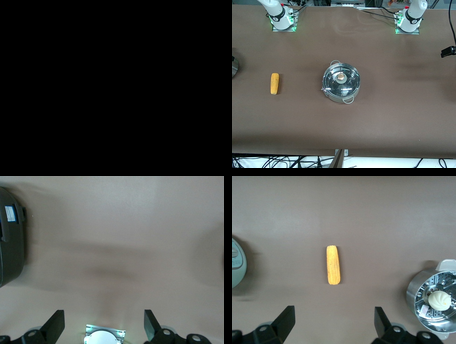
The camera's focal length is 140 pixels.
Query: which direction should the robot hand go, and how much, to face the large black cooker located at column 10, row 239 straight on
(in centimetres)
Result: 30.6 cm to the left / 10.9 cm up
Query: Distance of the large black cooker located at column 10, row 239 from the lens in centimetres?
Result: 41.5 cm
